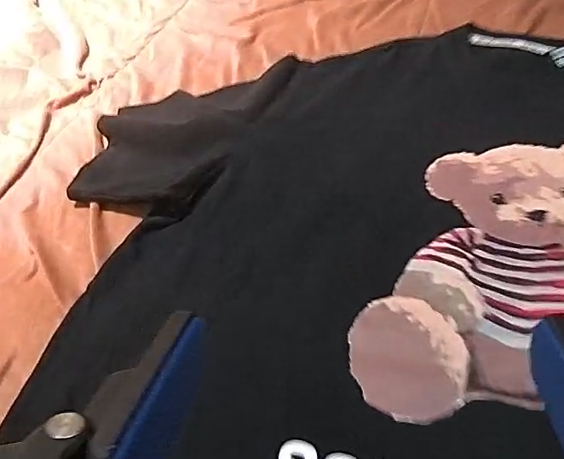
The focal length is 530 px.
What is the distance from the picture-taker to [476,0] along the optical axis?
0.55 m

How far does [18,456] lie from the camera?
0.242 feet

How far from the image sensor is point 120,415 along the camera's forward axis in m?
0.08

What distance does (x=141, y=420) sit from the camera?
0.08 m

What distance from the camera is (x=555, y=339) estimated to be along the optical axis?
0.09 meters
